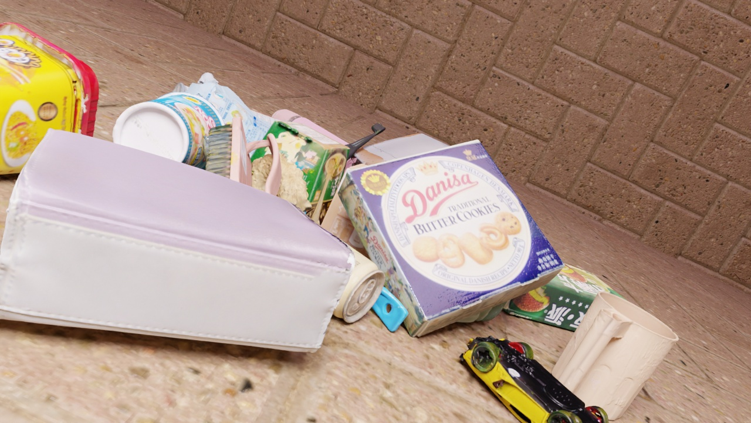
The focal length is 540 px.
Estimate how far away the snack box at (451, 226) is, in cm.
57.3
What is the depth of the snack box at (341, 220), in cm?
66.5
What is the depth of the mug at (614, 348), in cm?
54.4
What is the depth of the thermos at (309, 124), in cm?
101.3
